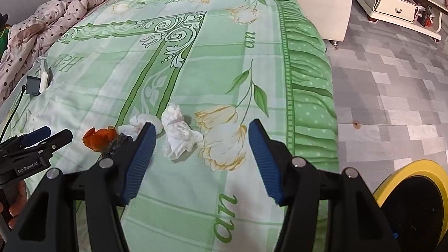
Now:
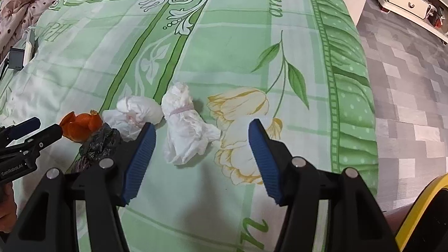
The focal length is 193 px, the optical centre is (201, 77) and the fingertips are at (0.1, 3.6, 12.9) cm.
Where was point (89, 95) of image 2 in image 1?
[105, 116]
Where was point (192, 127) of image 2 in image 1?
[182, 132]
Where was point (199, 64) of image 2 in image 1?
[188, 90]
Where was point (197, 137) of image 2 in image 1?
[186, 139]
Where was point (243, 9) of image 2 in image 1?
[223, 44]
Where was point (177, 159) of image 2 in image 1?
[172, 154]
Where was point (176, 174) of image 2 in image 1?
[172, 166]
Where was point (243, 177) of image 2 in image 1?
[218, 166]
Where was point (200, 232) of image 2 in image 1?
[188, 206]
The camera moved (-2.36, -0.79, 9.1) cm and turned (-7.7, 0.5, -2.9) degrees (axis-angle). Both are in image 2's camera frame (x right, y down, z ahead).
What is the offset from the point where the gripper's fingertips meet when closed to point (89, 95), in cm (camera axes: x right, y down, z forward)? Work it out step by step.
Same point in image 1: (105, 116)
Lens distortion: too large to triangulate
Depth by eye ≈ 27.8 cm
Right of the camera ≈ -18.3 cm
Down from the camera ≈ 3.0 cm
From the fingertips = (right, down, depth) - fingertips = (-18.3, 3.0, 27.8) - (0.1, 3.6, 12.9) = (-18.4, -0.6, 14.9) cm
Would closing now pinch that exact spot? no
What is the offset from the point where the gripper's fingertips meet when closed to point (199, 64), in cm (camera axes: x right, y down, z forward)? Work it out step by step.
Same point in image 1: (188, 90)
Lens distortion: too large to triangulate
Depth by eye ≈ 26.9 cm
Right of the camera = (x - centre x) · depth / focal length = (199 - 201) · 26.9 / 193 = -0.3 cm
Down from the camera = (y - centre y) · depth / focal length = (64 - 77) · 26.9 / 193 = -1.8 cm
From the fingertips = (right, down, depth) - fingertips = (-0.3, -1.8, 26.9) - (0.1, 3.6, 12.9) = (-0.4, -5.4, 14.0) cm
Would closing now pinch that exact spot? no
